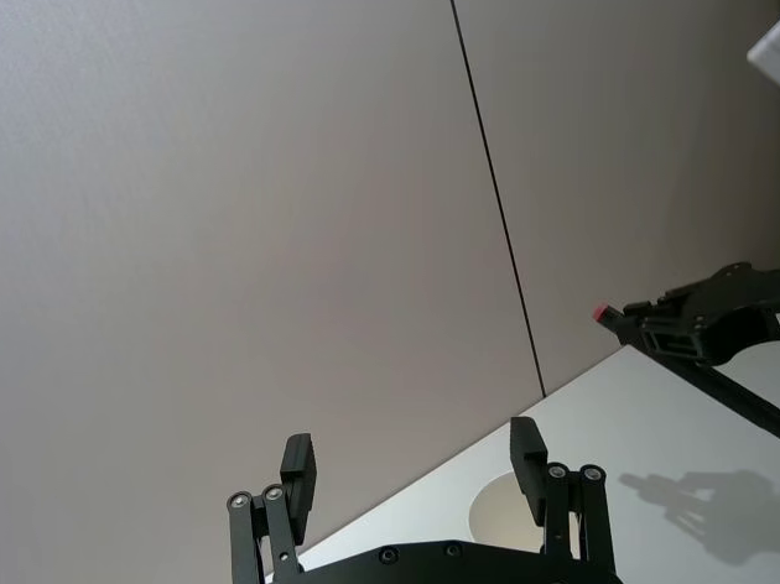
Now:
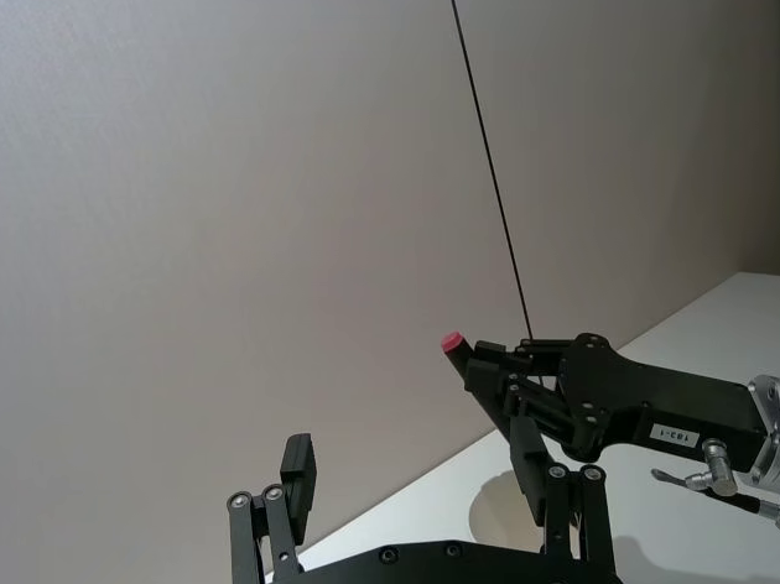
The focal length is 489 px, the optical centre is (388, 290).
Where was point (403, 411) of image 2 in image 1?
[403, 411]
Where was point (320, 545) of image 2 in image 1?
[320, 545]
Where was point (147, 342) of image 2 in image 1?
[148, 342]
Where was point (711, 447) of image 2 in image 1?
moved
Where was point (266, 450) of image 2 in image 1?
[267, 451]
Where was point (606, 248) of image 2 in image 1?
[605, 247]
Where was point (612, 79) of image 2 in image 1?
[611, 79]
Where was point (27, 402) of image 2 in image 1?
[29, 403]
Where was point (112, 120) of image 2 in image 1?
[112, 122]
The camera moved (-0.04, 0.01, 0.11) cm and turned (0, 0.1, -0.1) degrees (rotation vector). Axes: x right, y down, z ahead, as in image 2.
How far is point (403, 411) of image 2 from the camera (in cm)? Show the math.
In image 1: (403, 411)
Lens distortion: small
With the camera's turn undone = (403, 411) rotated by (0, -0.1, 0.1) degrees = (402, 411)
Parallax in x = 402 - 403 = -1 px, too small to triangulate
Depth by eye ≈ 55.8 cm
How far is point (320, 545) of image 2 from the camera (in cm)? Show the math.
In image 1: (320, 545)
Lens distortion: small
With the camera's turn undone = (320, 545) rotated by (0, -0.1, 0.1) degrees = (319, 545)
Parallax in x = 319 - 320 = -1 px, too small to triangulate
Depth by eye ≈ 52.7 cm
